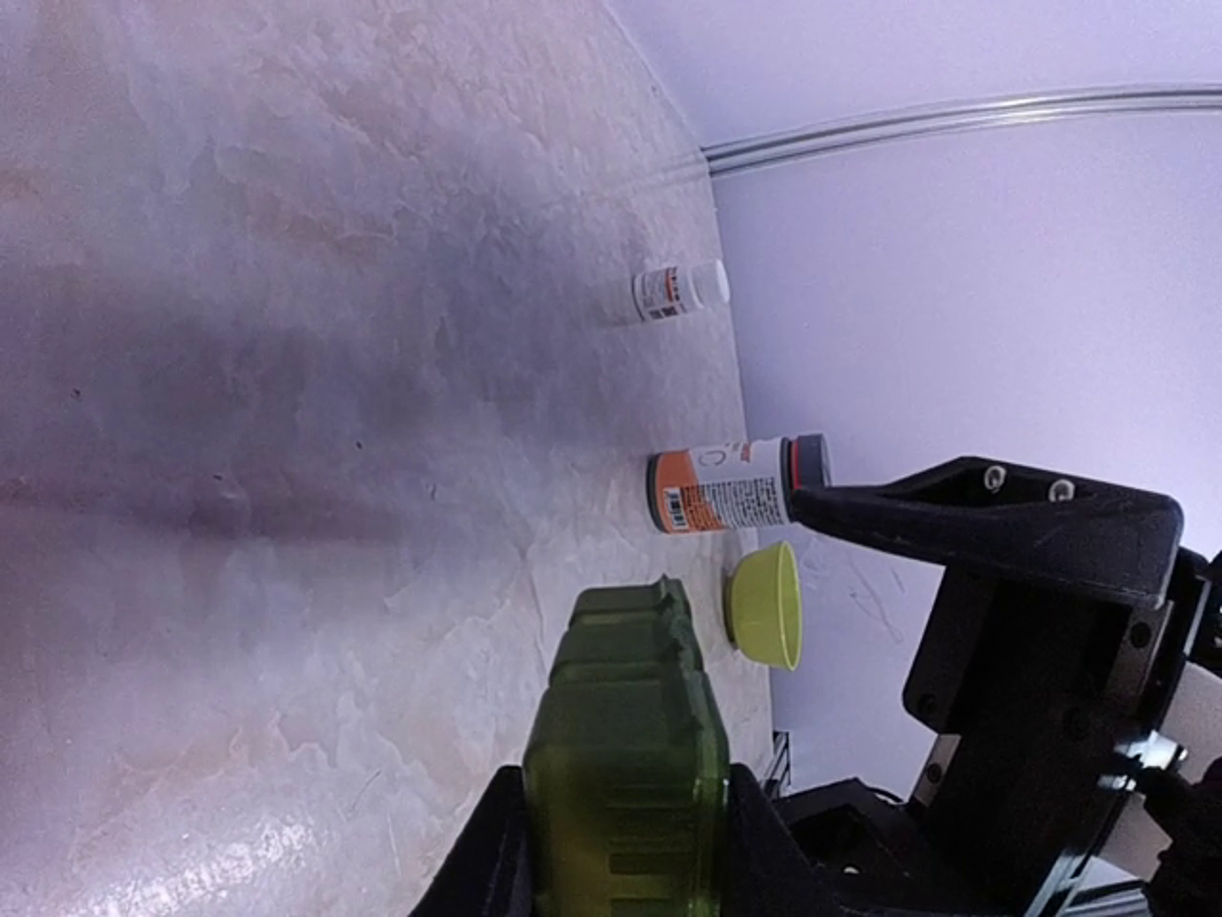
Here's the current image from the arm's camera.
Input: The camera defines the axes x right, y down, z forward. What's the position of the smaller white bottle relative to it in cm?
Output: (3.9, -11.0, 43.2)
